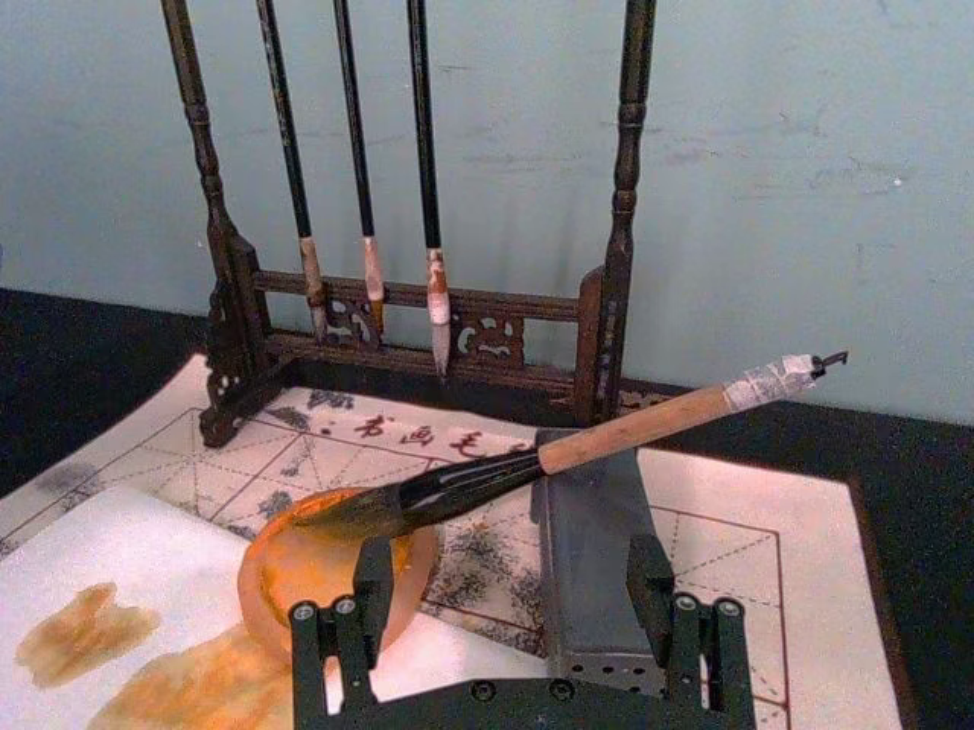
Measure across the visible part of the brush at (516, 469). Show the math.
Actual span ≈ 23.6 cm
Edges: (328, 530), (825, 371)
Span in pixels = sqrt((825 - 328)^2 + (530 - 371)^2) = 522 px
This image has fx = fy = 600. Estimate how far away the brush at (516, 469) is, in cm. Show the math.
Distance from the camera = focal length * actual span / span in pixels = 600 * 23.6 / 522 = 27.1 cm
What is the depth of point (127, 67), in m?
0.503
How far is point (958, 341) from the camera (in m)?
0.379
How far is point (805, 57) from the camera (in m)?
0.336
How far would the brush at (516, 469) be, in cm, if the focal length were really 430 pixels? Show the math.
Distance from the camera = focal length * actual span / span in pixels = 430 * 23.6 / 522 = 19.4 cm
